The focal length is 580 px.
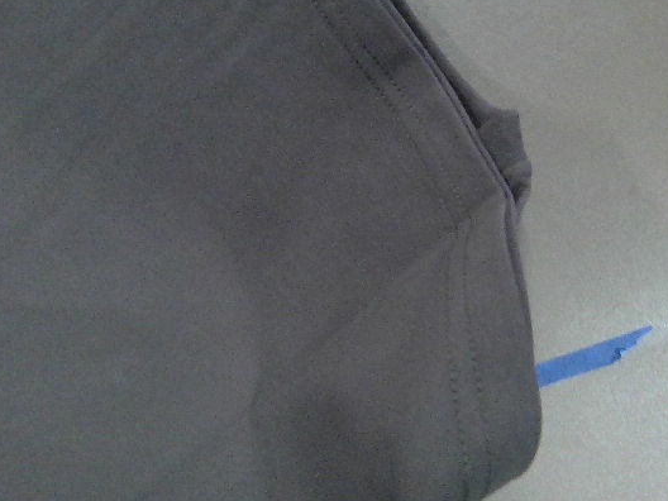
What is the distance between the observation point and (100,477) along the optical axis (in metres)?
0.290

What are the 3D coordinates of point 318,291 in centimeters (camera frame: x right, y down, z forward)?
(-0.7, 1.8, 25.1)

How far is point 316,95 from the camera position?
239 mm

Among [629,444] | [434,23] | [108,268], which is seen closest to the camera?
[434,23]

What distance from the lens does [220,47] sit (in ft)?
0.794

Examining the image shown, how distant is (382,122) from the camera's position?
9.22 inches

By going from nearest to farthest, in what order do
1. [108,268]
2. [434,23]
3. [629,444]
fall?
[434,23] < [629,444] < [108,268]

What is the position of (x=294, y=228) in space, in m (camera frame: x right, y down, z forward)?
(-0.017, -0.010, 0.252)

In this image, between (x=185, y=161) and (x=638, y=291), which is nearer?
(x=638, y=291)

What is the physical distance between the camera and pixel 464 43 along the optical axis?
0.217m

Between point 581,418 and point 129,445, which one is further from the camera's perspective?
point 129,445

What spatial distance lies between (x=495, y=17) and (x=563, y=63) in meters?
0.031

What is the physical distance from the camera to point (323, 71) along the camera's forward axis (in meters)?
0.236

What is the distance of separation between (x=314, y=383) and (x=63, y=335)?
0.406ft

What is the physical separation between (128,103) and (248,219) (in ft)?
0.235

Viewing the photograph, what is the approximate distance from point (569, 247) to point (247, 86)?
0.146 meters

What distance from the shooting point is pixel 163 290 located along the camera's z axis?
0.880ft

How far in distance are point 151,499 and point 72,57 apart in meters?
0.204

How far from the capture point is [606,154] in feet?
0.711

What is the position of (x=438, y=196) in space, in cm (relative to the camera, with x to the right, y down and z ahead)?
(4.1, -2.1, 23.0)

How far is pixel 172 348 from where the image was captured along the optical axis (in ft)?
0.895

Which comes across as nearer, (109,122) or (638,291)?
(638,291)

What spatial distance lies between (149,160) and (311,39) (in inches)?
3.46
